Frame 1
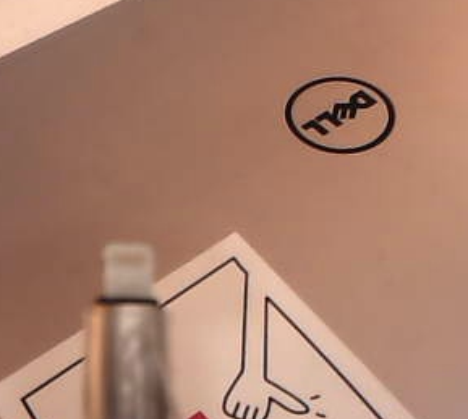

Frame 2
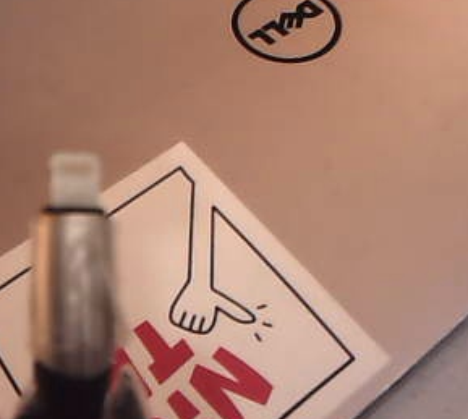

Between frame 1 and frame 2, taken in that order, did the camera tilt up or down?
down
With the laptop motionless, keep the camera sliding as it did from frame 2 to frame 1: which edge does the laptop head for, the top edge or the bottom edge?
the bottom edge
